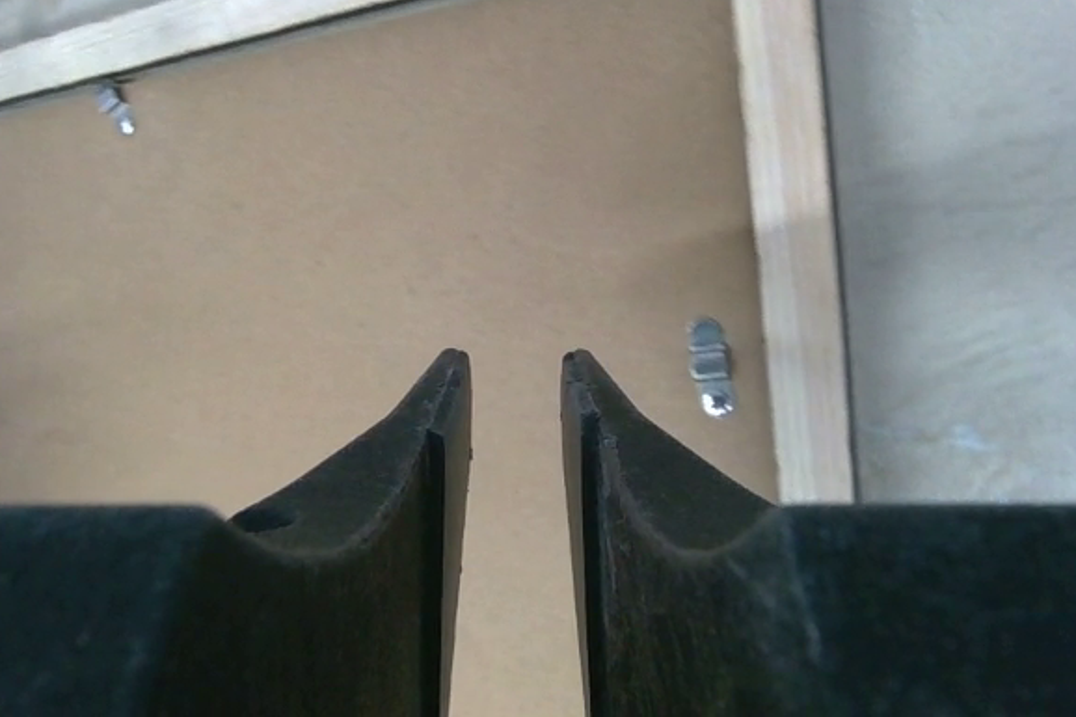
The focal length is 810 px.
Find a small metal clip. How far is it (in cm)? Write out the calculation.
Location: (708, 339)
Opposite edges: (704, 317), (715, 415)
Size in the image = √((715 - 704)² + (415 - 317)²) = 99 px
Actual size ≈ 2.3 cm
Depth = focal length × actual size / size in the image = 810 × 2.3 / 99 = 18.8 cm
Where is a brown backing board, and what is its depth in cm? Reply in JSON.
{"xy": [429, 177], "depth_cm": 20.6}
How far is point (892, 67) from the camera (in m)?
0.165
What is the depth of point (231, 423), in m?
0.250
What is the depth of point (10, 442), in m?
0.299
